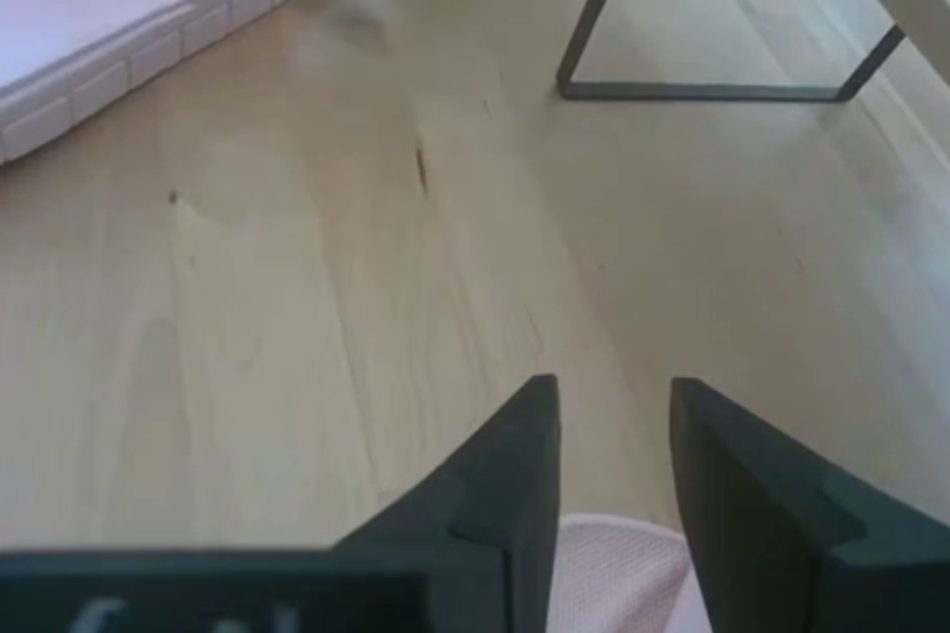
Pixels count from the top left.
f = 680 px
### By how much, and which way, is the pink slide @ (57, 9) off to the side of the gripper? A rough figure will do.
left: 7in

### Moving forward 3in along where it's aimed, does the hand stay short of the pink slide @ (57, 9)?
yes

